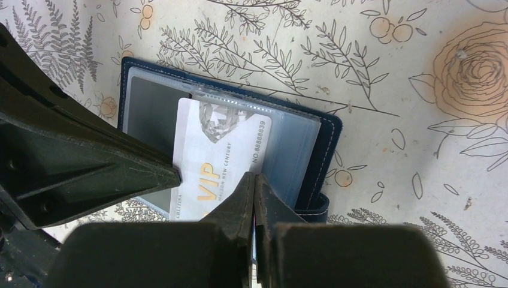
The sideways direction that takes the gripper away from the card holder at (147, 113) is right.
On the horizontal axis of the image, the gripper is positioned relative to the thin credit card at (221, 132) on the right.
